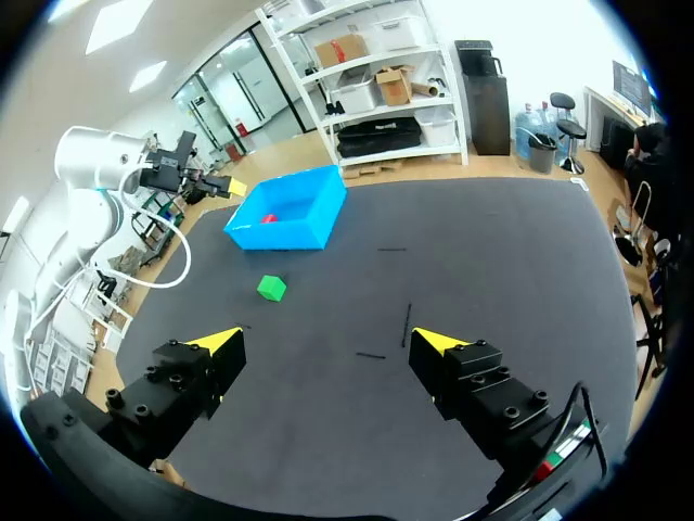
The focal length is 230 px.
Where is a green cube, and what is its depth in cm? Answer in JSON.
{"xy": [271, 288], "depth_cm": 35.1}
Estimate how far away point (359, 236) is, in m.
0.393
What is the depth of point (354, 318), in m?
0.297
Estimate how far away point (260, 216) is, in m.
0.537
